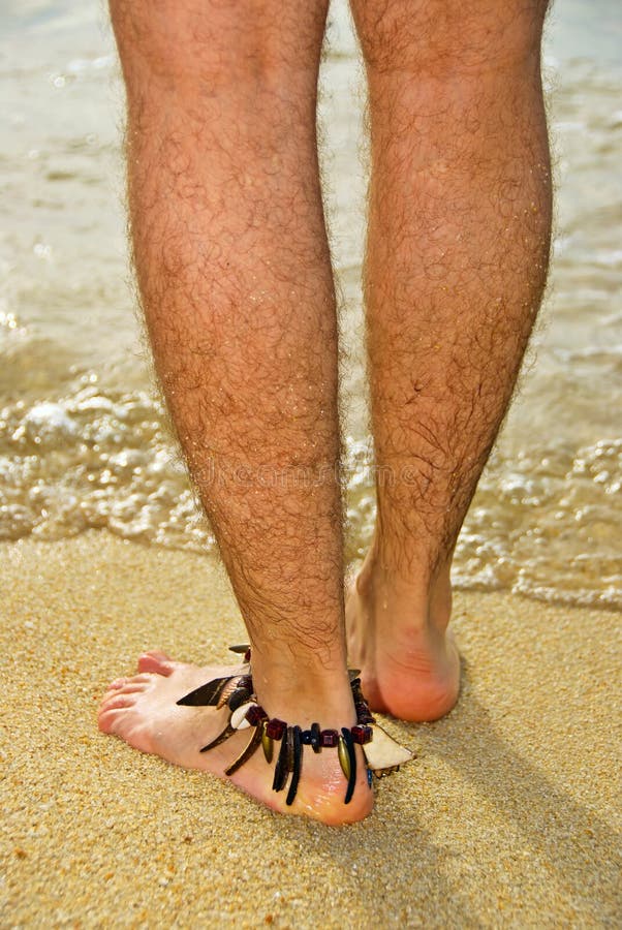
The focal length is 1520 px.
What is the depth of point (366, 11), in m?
1.10
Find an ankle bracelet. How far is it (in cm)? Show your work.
Position in the image: (294, 735)
Opposite edges: (181, 698), (408, 760)
Size in pixels = √((408 - 181)² + (760 - 698)²) = 235 px
True size ≈ 17.0 cm
Depth = focal length × true size / size in pixels = 1520 × 17.0 / 235 = 110.0 cm
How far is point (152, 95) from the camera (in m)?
0.98
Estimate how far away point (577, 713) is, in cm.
122.3
